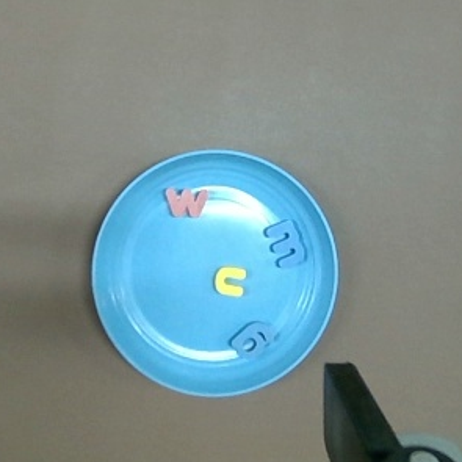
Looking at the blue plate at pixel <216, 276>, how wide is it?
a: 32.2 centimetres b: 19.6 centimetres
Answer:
b
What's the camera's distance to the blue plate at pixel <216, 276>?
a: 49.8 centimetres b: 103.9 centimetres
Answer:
a
